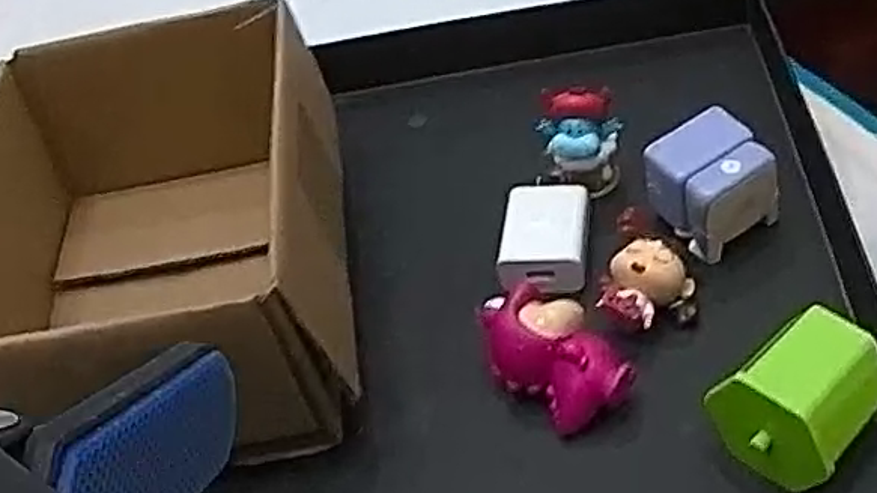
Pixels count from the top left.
Which way should the camera pan to bring the green block at (799, 397) to the centre of the view, right or left? -> right
If x increases rightward in the image, is the image x of the lilac block at (712, 178) minus the image x of the magenta toy positive or negative? -> positive
Sliding the empty open cardboard box at (143, 232) straight sideways out of the frame, which way is the longer trip, left or right? -> right
Turn the picture a quarter turn counterclockwise: would the magenta toy be above or below the green block at (799, 397)? -> below
If you stood in front of the camera looking at it, would the empty open cardboard box at (143, 232) be on your right? -> yes
